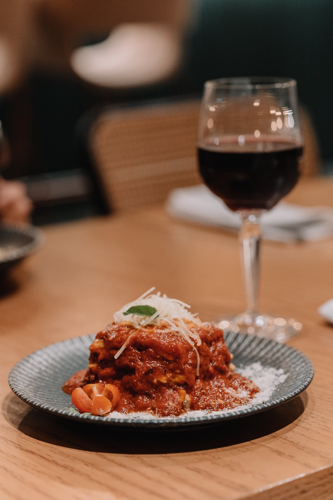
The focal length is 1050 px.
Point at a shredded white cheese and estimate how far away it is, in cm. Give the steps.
Pixel: (161, 317)
Opposite edges: (121, 307), (202, 323)
Apparent size = √((202 − 121)² + (323 − 307)²) = 83 px
Physical size ≈ 5.6 cm
Depth = focal length × physical size / apparent size = 1050 × 5.6 / 83 = 70.8 cm
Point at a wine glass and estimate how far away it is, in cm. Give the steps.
Pixel: (251, 173)
Opposite edges: (247, 79), (257, 335)
Apparent size = √((257 − 247)² + (335 − 79)²) = 256 px
Physical size ≈ 22.0 cm
Depth = focal length × physical size / apparent size = 1050 × 22.0 / 256 = 90.2 cm
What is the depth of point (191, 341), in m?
0.698
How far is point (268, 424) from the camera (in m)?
0.699
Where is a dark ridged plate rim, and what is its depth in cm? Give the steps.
Pixel: (81, 344)
Opposite edges: (11, 382), (313, 372)
Apparent size = √((313 − 11)² + (382 − 372)²) = 302 px
Physical size ≈ 21.6 cm
Depth = focal length × physical size / apparent size = 1050 × 21.6 / 302 = 75.1 cm
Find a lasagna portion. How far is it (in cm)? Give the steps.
Pixel: (159, 363)
Opposite edges: (75, 374), (258, 389)
Apparent size = √((258 − 75)² + (389 − 374)²) = 184 px
Physical size ≈ 12.2 cm
Depth = focal length × physical size / apparent size = 1050 × 12.2 / 184 = 69.6 cm
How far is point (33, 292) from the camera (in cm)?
104.9
